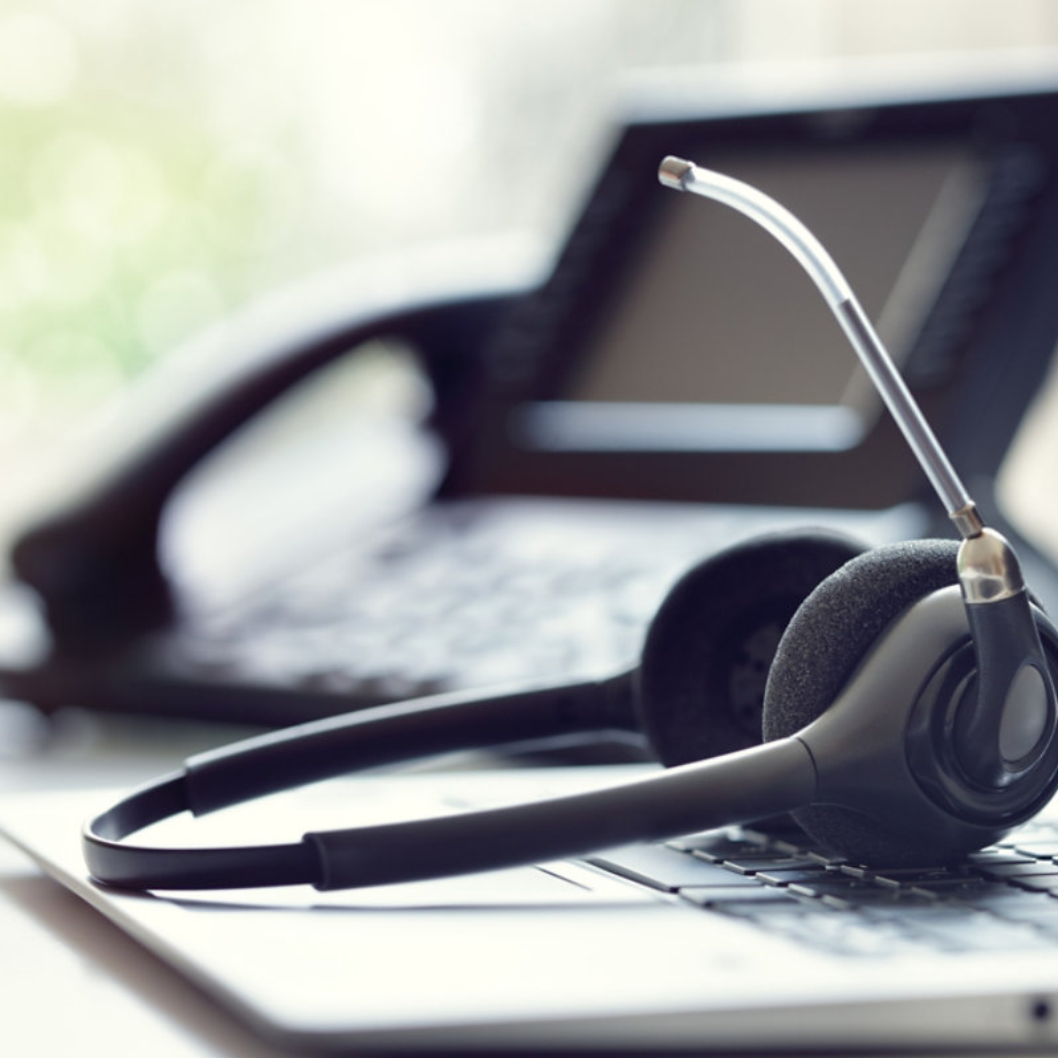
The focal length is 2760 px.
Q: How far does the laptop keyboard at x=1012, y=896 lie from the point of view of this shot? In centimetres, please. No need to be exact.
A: It's 48 centimetres away.
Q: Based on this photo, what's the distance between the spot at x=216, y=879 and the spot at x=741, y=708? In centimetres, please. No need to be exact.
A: Approximately 12 centimetres.
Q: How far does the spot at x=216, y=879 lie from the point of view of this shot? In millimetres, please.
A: It's 491 millimetres away.
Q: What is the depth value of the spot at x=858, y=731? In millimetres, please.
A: 488 millimetres, roughly.
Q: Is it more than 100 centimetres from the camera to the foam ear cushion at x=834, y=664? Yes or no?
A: No
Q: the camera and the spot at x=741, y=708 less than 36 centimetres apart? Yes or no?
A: No
